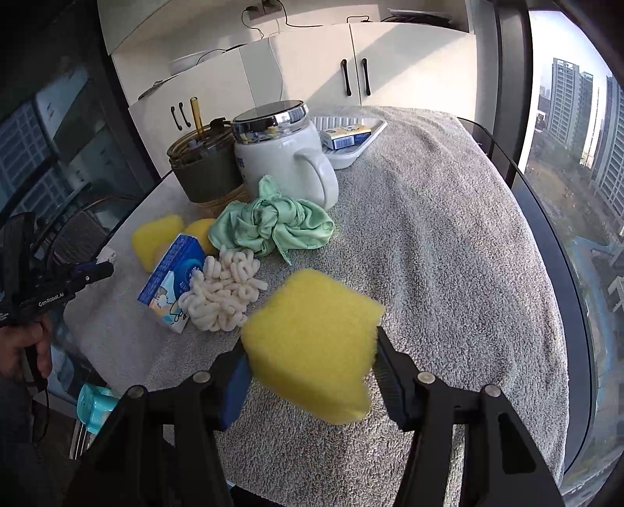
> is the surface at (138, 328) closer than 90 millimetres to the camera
No.
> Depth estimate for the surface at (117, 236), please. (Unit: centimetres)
About 34.6 centimetres.
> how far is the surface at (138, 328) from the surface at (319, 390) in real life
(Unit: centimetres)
About 22.5 centimetres.
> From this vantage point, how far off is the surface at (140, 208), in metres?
About 0.394 metres.
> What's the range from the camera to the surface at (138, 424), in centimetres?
About 4.7 centimetres.
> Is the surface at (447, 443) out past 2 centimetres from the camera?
Yes.
